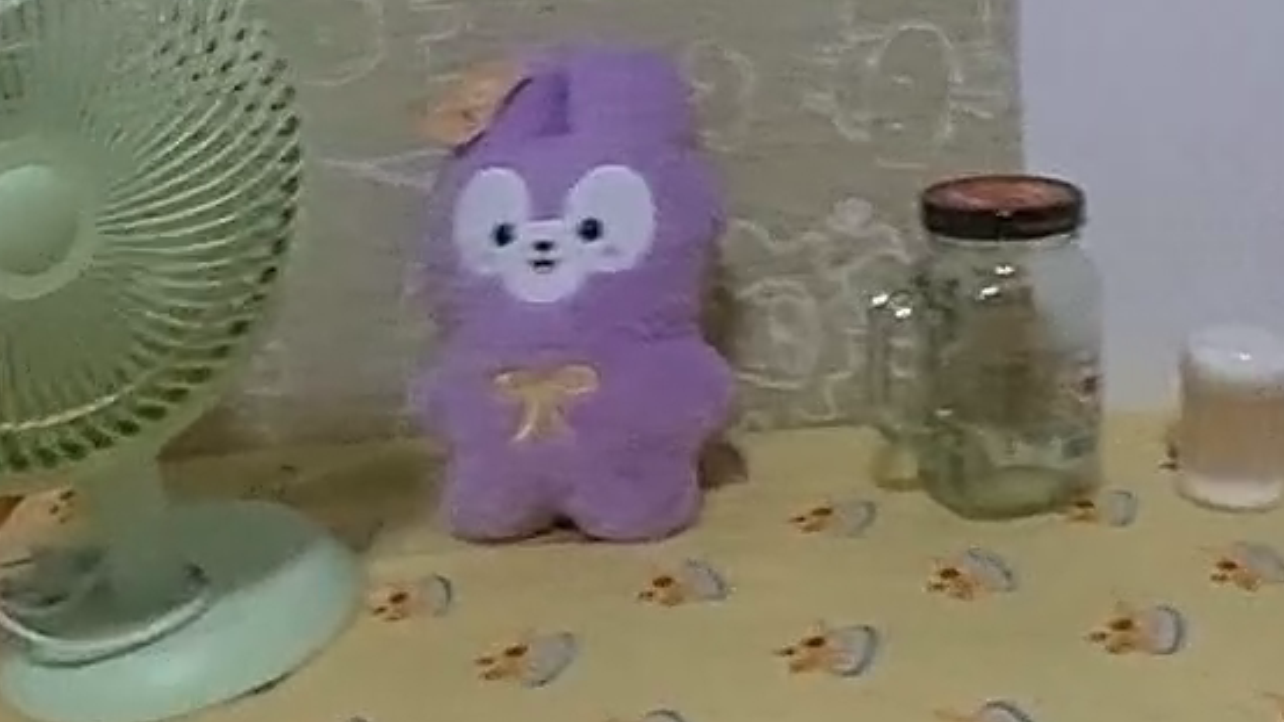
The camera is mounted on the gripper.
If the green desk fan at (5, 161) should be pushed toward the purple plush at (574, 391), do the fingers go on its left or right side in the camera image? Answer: left
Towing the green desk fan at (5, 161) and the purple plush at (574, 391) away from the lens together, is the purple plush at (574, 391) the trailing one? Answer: no
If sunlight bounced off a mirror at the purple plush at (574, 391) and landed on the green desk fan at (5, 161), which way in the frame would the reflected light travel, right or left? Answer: left
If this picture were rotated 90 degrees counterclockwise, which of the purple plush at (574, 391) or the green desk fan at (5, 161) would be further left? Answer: the green desk fan
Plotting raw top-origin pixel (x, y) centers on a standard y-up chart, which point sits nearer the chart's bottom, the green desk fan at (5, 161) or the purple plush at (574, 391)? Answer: the green desk fan
